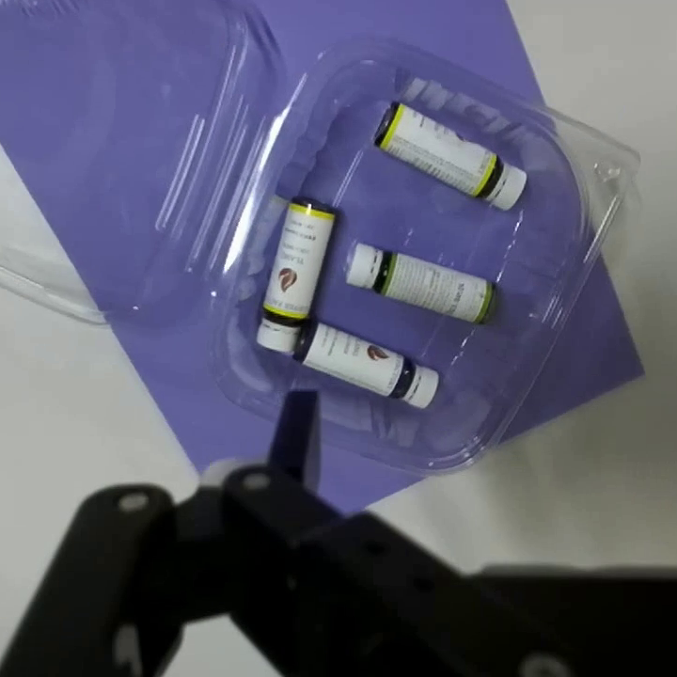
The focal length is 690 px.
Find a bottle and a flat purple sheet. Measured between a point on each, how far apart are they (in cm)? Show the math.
Bottle: at (361, 362), depth ~ 36.5 cm
Flat purple sheet: at (592, 349), depth ~ 40.1 cm
Gap in the image plane ~ 13.4 cm
Depth gap = 40.1 - 36.5 = 3.6 cm
Total distance = sqrt(gap in the image plane**2 + depth gap**2) = sqrt(13.4**2 + 3.6**2) = 13.9 cm
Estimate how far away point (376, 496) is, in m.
0.411
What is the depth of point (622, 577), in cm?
9.7
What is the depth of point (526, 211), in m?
0.377
